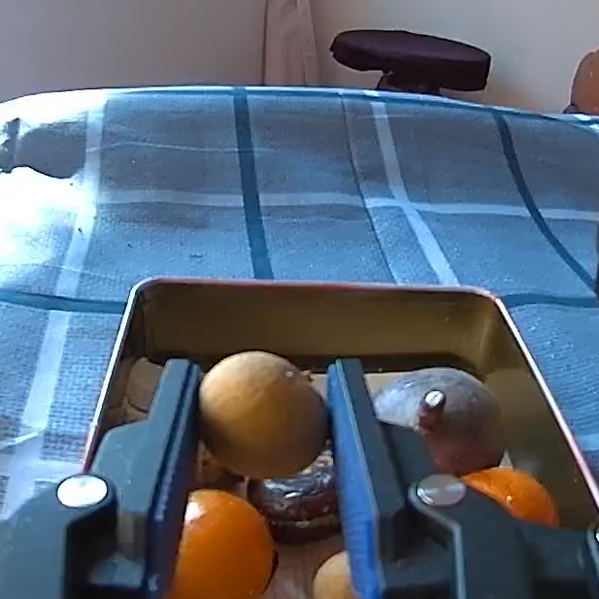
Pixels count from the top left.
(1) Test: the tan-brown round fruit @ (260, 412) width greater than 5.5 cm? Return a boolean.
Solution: False
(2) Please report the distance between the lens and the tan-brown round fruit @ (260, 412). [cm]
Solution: 10.4 cm.
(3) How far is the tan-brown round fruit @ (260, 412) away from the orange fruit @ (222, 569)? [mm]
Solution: 70 mm.
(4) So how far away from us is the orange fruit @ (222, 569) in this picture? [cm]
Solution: 14.1 cm.
